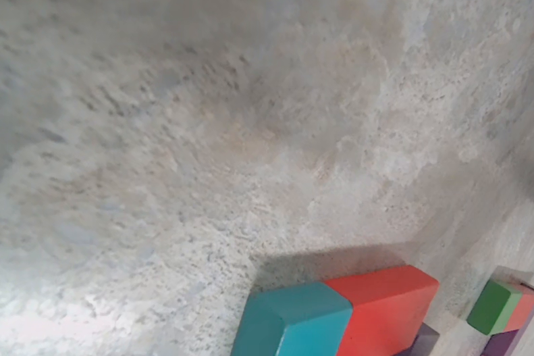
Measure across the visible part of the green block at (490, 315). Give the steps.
True size ≈ 3.0 cm
Edges: (481, 332), (506, 286)
Size in the image = √((506 − 481)² + (332 − 286)²) = 52 px
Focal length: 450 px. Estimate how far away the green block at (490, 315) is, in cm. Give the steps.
Distance from the camera = focal length × true size ÷ size in the image = 450 × 3.0 ÷ 52 = 26.0 cm
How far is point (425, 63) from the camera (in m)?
0.130
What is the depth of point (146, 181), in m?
0.085
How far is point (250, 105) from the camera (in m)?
0.094
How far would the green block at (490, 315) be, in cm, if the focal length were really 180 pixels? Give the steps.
Distance from the camera = focal length × true size ÷ size in the image = 180 × 3.0 ÷ 52 = 10.4 cm
